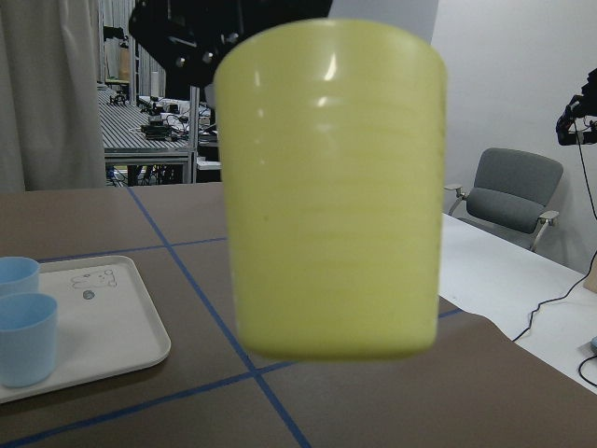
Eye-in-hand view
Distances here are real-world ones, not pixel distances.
Euclidean the spot at (126, 218)–the spot at (410, 293) - 0.939 meters.
Euclidean the spot at (361, 191)–the spot at (462, 278) - 1.082 meters.
Euclidean the spot at (116, 203)–the spot at (401, 99) - 1.043 meters.
nearest to cam (the spot at (410, 293)|the spot at (116, 203)) - The spot at (410, 293).
